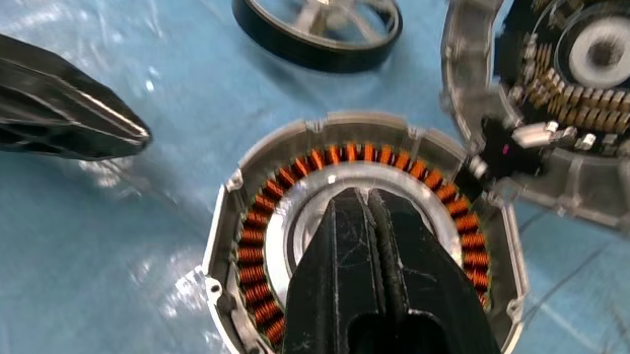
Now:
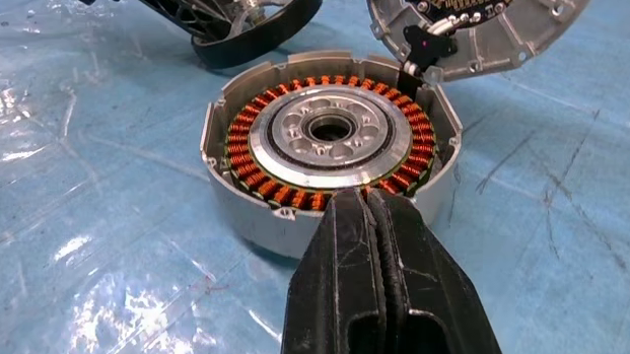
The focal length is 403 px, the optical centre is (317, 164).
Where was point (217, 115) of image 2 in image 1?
[231, 199]
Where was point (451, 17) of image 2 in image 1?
[552, 126]
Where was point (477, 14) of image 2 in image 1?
[590, 138]
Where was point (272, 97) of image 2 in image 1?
[301, 173]
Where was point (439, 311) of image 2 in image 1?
on the gripper
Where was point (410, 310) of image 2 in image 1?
on the gripper
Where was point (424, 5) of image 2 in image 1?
[518, 92]
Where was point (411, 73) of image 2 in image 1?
[478, 175]
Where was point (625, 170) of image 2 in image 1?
out of view
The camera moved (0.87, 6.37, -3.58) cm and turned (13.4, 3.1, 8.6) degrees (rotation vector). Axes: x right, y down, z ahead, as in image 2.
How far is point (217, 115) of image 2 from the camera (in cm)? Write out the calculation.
Match in image 1: (231, 199)
Lens distortion: small
Corrected for the turn = (231, 199) rotated by (-13.4, -3.1, -8.6) degrees = (217, 314)
Disparity in y = 314 - 115 = 199 px
Pixels from centre = 314 - 164 = 150 px
Depth = (focal length * move down - pixels from centre * move ahead) / disparity = (403 * 6.37 - 150 * (-3.58)) / 199 = (2567.11 - (-537)) / 199 = 3104.11 / 199 = 15.6 cm
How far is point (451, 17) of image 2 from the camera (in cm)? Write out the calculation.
Match in image 1: (552, 126)
Lens distortion: small
Corrected for the turn = (552, 126) rotated by (-13.4, -3.1, -8.6) degrees = (522, 188)
Disparity in y = 188 - 17 = 171 px
Pixels from centre = 188 - 164 = 24 px
Depth = (focal length * move down - pixels from centre * move ahead) / disparity = (403 * 6.37 - 24 * (-3.58)) / 171 = (2567.11 - (-85.92)) / 171 = 2653.03 / 171 = 15.5 cm
